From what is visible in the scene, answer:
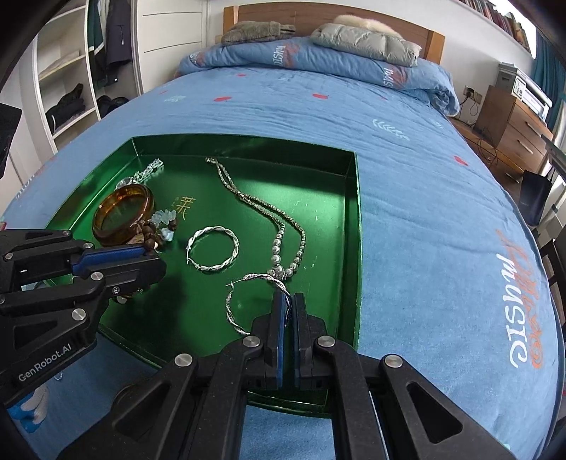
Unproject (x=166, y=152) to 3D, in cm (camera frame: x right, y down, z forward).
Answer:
(-16.1, -11.8, 23.8)

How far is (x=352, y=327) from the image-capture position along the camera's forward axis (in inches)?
3.99

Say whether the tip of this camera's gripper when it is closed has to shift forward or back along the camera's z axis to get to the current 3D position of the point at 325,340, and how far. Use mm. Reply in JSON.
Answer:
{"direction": "back", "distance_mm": 50}

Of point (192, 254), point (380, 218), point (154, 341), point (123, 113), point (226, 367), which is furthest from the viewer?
point (123, 113)

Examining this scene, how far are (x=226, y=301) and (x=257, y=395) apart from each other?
0.063 meters

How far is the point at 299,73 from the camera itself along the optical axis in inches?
29.43

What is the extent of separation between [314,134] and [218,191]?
198mm

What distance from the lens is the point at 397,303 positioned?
143mm

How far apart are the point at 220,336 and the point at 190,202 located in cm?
12.8

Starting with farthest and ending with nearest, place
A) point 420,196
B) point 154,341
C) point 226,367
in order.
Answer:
1. point 420,196
2. point 154,341
3. point 226,367

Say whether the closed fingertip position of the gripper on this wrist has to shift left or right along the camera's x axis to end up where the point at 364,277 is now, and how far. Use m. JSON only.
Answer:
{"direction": "right", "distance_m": 0.056}

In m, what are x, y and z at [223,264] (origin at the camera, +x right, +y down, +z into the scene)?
(-0.045, 0.016, 0.147)

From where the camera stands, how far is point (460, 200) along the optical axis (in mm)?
241

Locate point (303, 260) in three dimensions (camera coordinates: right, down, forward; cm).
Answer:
(1.1, 1.4, 15.8)

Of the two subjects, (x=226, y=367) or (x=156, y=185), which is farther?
(x=156, y=185)

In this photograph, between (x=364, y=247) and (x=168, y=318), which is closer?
(x=168, y=318)

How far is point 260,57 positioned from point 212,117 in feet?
2.804

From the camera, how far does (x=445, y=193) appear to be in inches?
9.68

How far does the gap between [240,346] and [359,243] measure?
9.0 cm

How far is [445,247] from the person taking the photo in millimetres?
181

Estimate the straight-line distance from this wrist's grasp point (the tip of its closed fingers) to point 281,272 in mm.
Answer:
22

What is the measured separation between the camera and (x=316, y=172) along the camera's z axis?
0.731 ft

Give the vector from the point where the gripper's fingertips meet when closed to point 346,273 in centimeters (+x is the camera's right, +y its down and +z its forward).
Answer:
(3.9, -1.4, 1.6)

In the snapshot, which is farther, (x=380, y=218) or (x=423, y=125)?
(x=423, y=125)

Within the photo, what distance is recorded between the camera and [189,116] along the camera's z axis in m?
0.348

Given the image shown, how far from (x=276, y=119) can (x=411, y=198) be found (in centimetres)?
26.3

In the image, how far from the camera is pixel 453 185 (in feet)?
0.876
